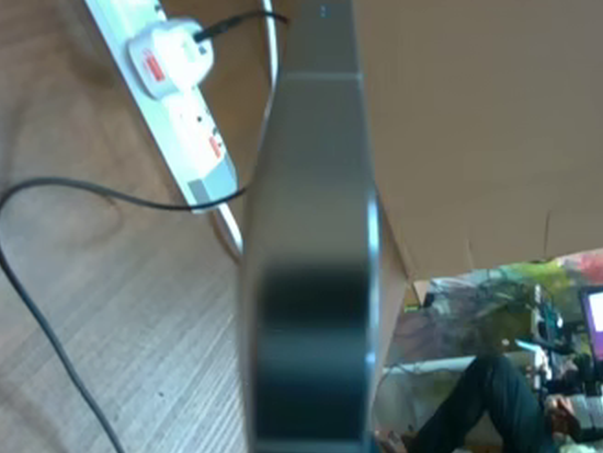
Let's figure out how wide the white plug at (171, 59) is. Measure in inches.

2.3 in

